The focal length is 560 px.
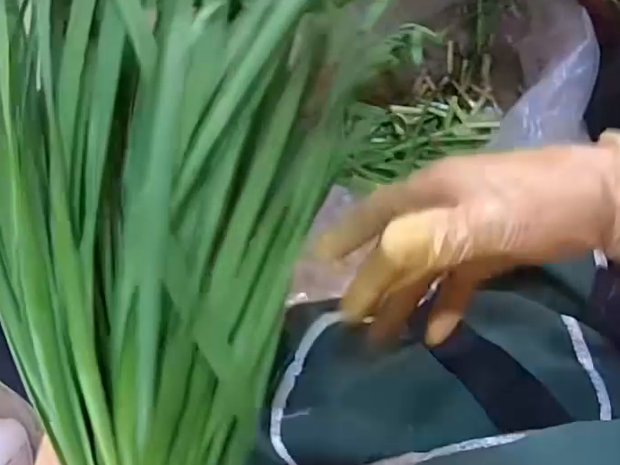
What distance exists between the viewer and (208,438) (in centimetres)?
19.1

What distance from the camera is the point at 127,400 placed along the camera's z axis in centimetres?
18.5

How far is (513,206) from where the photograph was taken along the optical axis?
21.4cm

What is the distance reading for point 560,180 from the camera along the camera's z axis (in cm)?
21.5

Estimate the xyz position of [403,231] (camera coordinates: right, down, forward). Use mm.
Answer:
(33, 0, 197)

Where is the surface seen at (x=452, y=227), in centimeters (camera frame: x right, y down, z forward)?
(5.4, -0.2, 20.4)

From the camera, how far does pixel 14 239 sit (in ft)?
0.651

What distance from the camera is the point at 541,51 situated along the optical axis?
0.588m

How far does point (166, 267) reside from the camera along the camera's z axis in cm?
18.6

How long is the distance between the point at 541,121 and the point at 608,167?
0.310 metres

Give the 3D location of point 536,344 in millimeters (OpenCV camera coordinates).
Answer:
(137, 67, 312)

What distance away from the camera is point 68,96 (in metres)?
0.203

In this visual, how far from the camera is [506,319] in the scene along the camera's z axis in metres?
0.333
